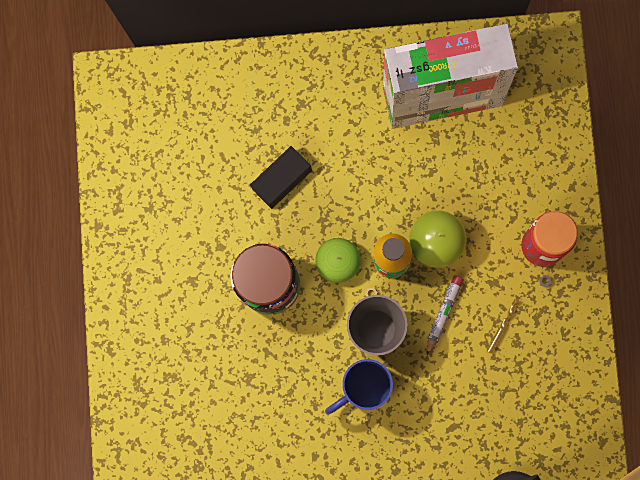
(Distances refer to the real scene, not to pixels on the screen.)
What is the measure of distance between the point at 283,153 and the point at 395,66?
0.827ft

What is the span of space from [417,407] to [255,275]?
1.053ft

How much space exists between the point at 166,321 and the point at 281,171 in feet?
0.913

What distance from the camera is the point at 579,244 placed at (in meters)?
1.900

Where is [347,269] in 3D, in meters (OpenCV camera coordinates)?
(0.039, 0.042, 1.855)

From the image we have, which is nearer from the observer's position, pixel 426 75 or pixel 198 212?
pixel 426 75

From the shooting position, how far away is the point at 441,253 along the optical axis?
72.32 inches

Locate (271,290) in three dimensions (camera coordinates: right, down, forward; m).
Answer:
(-0.066, 0.068, 1.760)

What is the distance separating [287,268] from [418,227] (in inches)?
8.30

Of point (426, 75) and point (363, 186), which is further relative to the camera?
point (363, 186)

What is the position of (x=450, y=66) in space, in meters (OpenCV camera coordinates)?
(0.172, -0.229, 1.716)

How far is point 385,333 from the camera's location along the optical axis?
74.43 inches

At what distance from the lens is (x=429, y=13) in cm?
255.4

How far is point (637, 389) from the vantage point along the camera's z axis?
261.8cm

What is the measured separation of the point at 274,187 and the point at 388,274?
0.684ft

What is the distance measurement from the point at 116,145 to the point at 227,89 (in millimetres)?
186

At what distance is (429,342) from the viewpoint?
187.7cm

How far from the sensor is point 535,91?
1933 mm

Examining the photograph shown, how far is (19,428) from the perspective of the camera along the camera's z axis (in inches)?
104.63

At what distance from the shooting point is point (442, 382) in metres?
1.882
